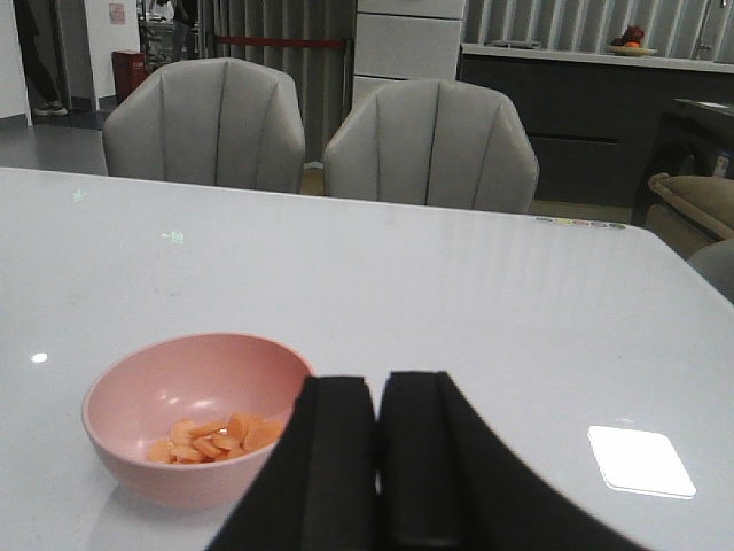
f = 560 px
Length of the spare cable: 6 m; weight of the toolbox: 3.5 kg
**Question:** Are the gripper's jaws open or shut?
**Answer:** Nearly shut, with a narrow gap

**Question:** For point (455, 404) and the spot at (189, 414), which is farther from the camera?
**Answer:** the spot at (189, 414)

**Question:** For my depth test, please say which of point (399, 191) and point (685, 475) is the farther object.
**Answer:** point (399, 191)

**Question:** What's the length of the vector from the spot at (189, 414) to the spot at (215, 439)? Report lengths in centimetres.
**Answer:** 4 cm

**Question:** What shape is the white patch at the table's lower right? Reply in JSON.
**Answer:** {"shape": "quadrilateral"}

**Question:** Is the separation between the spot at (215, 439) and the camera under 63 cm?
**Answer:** yep

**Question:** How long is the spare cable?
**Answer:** The spare cable is 6 m long.

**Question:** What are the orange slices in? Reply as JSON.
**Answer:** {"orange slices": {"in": "pink bowl"}}

